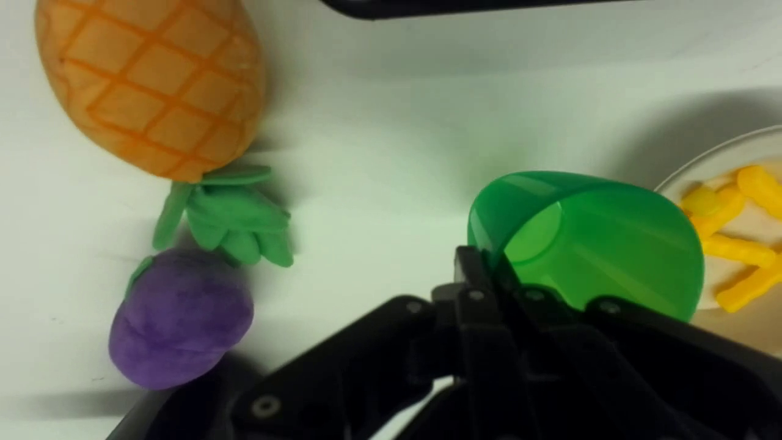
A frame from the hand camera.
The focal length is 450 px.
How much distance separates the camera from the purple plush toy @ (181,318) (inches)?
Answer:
9.2 inches
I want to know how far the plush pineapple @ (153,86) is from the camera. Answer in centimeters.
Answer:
17.3 centimeters
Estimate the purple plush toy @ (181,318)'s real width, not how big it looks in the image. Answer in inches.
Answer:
3.2 inches
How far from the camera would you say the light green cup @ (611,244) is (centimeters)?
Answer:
19.4 centimeters
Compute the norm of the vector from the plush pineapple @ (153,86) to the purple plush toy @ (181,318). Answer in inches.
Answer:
4.7 inches
